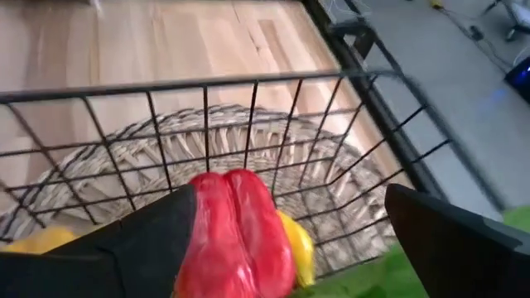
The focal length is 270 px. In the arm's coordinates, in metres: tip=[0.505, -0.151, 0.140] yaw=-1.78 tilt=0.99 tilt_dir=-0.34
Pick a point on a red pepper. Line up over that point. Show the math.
Red pepper: pixel (238, 265)
Where the gripper would land: (273, 230)
Error right in the image ≈ -0.018 m
Error up in the image ≈ -0.017 m
Image right, in the arm's axes = (cos(yaw), sin(yaw)) = (cos(-1.78), sin(-1.78)) = (-0.208, -0.978)
Image up, in the arm's axes = (-sin(yaw), cos(yaw)) = (0.978, -0.208)
Move = error right × image right + error up × image up = -0.018 × (-0.208, -0.978) + (-0.017) × (0.978, -0.208) = (-0.013, 0.021) m
New position = tip + move = (0.505, -0.151) + (-0.013, 0.021) = (0.492, -0.130) m
Distance to move = √((-0.013)² + 0.021²) = 0.025 m
Lined up to begin with (within 0.02 m)? 0.025 ≥ 0.02, so no
